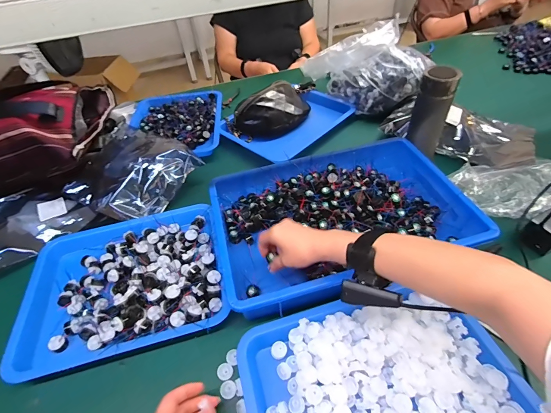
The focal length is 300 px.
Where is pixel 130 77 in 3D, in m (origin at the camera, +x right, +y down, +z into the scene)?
(-0.974, -0.867, 2.040)

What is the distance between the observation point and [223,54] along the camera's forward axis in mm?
1341

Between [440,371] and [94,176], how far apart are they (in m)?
0.737

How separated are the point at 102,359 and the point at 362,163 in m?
0.556

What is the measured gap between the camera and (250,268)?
52.4 centimetres

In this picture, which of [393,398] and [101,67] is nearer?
[393,398]

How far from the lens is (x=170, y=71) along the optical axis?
2501 millimetres

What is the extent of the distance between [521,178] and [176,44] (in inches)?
99.73

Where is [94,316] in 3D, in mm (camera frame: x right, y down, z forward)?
(-279, 169, 466)

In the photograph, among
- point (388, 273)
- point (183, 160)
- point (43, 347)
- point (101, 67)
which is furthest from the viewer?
point (101, 67)

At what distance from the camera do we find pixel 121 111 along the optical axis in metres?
0.849

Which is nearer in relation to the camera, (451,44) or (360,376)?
(360,376)

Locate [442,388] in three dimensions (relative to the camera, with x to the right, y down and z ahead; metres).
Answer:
(0.204, 0.222, 0.369)

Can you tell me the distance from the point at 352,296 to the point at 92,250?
0.467 meters

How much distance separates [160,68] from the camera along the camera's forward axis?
247.2cm

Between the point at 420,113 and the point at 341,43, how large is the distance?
61.2 cm

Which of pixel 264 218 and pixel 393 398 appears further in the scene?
pixel 264 218

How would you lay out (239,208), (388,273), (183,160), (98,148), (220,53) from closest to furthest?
1. (388,273)
2. (239,208)
3. (183,160)
4. (98,148)
5. (220,53)

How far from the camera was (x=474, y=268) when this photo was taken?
0.272 metres

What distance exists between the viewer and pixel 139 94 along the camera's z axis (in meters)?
2.302

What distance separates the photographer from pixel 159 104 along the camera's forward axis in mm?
896

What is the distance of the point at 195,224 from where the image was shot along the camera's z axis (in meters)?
0.581

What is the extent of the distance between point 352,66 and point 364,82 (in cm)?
7.6
